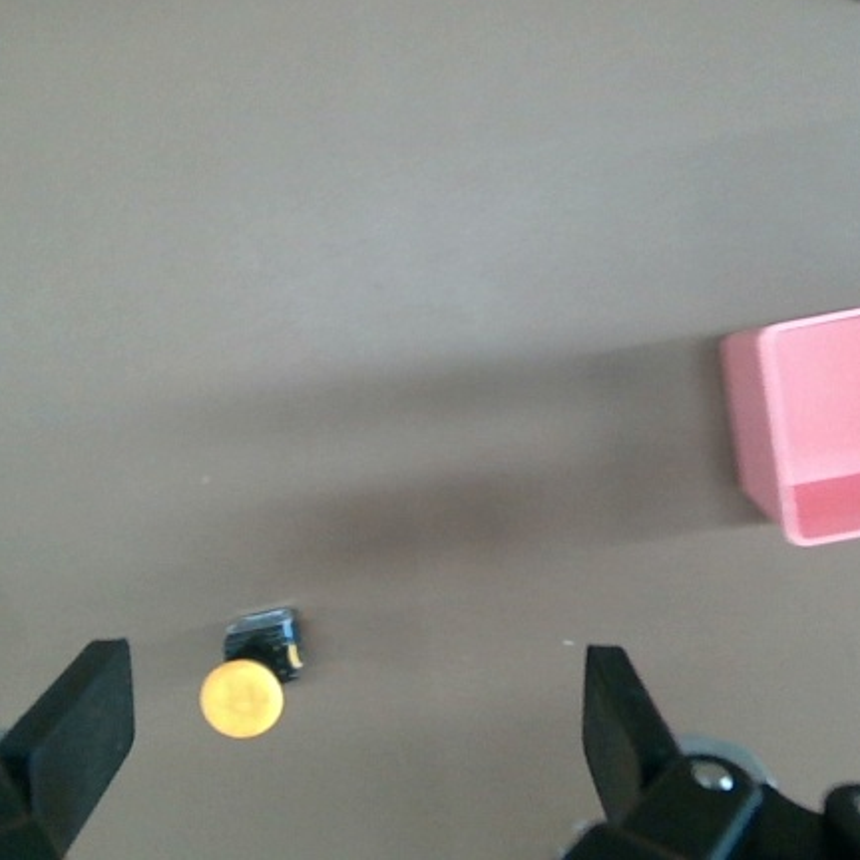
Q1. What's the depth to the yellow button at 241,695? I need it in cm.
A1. 36.9

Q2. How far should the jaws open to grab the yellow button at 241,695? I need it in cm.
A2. 4.0

